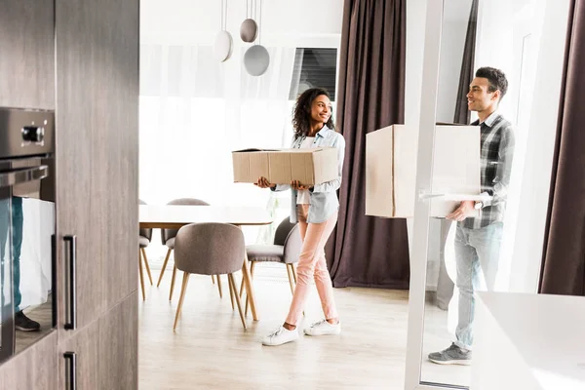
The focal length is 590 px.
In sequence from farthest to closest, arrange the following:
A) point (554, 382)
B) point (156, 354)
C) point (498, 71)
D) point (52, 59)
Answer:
point (156, 354) > point (498, 71) > point (52, 59) > point (554, 382)

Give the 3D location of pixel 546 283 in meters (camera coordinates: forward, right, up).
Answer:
(2.41, 1.05, -0.36)

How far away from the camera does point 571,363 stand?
3.59ft

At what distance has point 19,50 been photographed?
131cm

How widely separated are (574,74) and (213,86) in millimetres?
3566

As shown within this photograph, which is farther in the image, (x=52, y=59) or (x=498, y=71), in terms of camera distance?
(x=498, y=71)

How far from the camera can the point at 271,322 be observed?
3.99m

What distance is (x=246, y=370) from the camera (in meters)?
3.13

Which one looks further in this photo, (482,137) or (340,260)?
(340,260)

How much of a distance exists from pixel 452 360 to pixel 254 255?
1.68 metres

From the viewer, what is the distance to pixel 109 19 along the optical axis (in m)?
1.81

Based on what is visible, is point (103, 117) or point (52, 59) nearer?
point (52, 59)

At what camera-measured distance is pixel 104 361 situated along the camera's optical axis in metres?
1.89

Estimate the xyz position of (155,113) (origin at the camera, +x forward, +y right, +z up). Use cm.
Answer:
(540, -126, 75)

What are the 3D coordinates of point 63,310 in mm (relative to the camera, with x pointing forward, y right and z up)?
(1593, -622, -314)

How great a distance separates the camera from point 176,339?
3.56 m

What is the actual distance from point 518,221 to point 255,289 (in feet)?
8.81

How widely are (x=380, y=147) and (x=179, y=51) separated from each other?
9.39ft

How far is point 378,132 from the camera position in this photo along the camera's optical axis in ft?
10.3

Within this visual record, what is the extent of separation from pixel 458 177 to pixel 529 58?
0.59 meters

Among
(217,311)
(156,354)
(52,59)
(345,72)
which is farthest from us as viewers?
(345,72)

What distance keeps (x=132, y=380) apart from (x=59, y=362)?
0.62 meters

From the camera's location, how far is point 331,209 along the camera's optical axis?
138 inches
